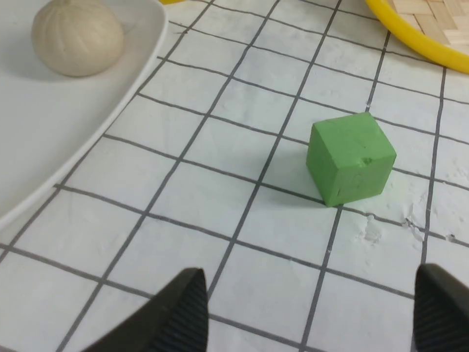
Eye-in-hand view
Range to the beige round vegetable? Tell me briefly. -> 10.3 in or so.
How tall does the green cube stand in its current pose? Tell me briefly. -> Its top is 1.4 in up.
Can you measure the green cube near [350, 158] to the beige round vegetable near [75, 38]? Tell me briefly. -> Looks like 6.9 in.
